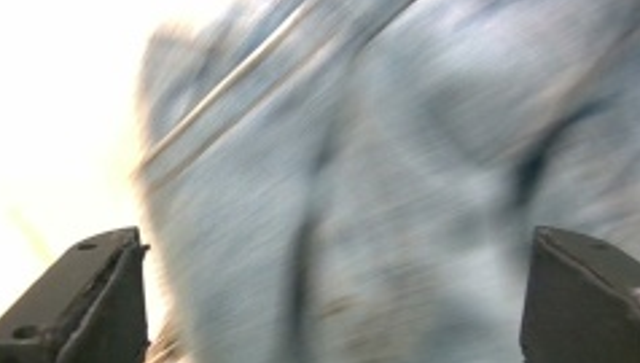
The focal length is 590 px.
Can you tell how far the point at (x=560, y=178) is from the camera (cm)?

Roughly 24 centimeters from the viewpoint.

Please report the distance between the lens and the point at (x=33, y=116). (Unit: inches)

It's roughly 9 inches from the lens.

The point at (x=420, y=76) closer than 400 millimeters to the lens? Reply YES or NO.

YES

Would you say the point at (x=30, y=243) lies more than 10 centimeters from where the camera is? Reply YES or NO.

YES

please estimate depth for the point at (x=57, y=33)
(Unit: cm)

About 27 centimeters from the camera.

